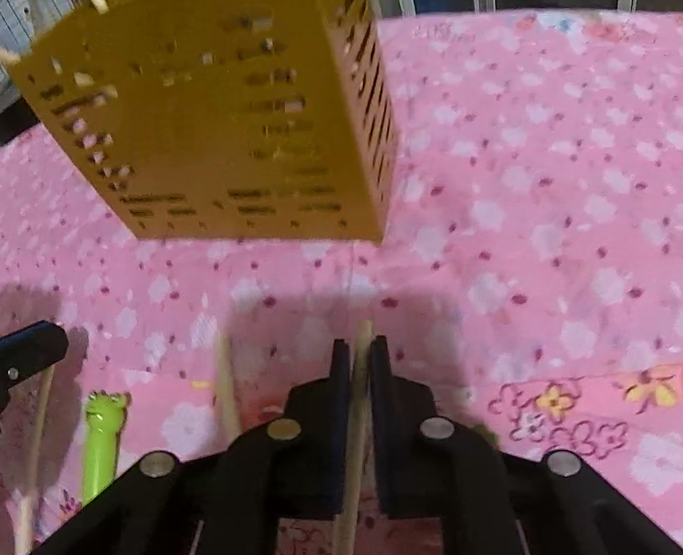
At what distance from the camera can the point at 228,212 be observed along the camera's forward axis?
18.5 centimetres

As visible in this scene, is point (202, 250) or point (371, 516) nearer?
point (371, 516)

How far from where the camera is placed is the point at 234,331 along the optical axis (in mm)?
174

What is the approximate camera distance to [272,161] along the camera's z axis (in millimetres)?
152

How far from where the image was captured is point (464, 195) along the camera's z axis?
0.592ft

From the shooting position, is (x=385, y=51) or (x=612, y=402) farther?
(x=385, y=51)

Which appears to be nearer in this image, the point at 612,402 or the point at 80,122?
the point at 612,402

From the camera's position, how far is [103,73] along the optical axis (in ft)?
0.403

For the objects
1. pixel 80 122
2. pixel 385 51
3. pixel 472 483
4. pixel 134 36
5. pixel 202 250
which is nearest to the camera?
pixel 472 483

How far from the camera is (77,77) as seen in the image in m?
0.125

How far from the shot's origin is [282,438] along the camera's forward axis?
0.261 feet

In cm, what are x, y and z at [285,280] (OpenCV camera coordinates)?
(-2.5, 0.1, 18.2)

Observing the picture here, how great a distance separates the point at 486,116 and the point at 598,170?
70 mm

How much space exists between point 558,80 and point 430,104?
0.088 meters

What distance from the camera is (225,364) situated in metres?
0.166

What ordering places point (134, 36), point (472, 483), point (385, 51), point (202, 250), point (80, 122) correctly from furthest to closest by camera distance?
1. point (385, 51)
2. point (202, 250)
3. point (80, 122)
4. point (134, 36)
5. point (472, 483)

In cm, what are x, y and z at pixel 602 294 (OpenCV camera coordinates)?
(10.2, 0.9, 13.9)

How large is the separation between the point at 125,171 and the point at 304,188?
9.0 centimetres

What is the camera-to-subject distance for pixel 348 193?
0.161m

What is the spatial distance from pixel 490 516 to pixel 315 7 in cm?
12.5

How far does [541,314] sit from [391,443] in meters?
0.093

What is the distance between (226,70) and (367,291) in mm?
101

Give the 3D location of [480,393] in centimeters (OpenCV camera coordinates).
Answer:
(4.8, 4.2, 13.6)
